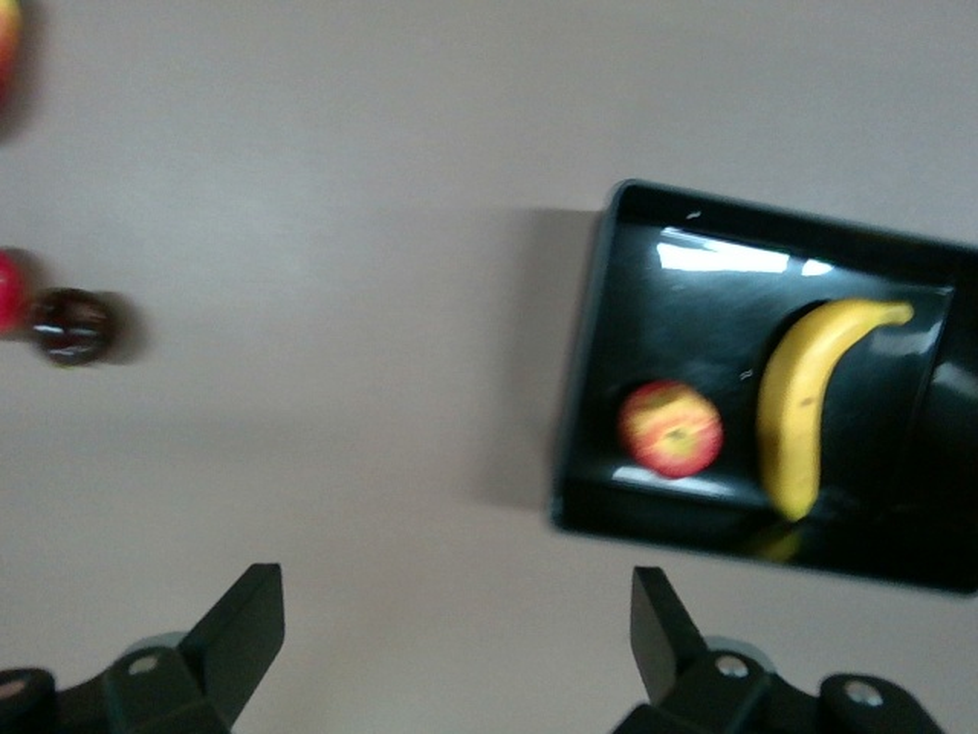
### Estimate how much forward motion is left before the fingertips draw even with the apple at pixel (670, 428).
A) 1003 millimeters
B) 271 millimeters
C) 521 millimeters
B) 271 millimeters

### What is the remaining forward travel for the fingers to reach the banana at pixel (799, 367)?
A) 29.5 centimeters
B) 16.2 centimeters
A) 29.5 centimeters

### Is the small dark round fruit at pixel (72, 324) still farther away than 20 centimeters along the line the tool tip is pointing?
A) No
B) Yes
B) Yes

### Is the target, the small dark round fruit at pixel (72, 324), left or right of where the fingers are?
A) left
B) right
A) left

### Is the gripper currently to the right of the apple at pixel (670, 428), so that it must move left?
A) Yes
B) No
B) No

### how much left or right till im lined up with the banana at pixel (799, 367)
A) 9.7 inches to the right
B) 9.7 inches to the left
A) 9.7 inches to the right

